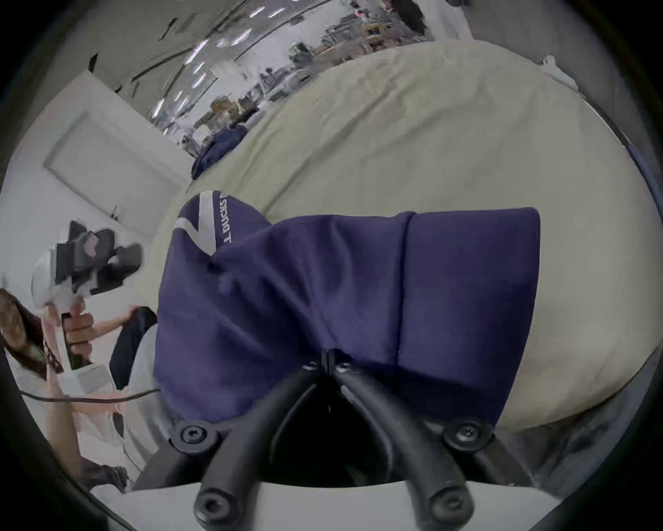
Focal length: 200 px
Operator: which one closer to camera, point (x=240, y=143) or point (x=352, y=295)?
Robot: point (x=352, y=295)
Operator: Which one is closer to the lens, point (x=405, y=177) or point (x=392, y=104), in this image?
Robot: point (x=405, y=177)
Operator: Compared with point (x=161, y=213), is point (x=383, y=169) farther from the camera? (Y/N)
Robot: N
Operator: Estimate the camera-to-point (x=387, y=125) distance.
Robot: about 17.6 centimetres
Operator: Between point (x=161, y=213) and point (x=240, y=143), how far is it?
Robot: about 201.1 centimetres
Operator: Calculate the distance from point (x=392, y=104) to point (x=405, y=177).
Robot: about 15.2 centimetres
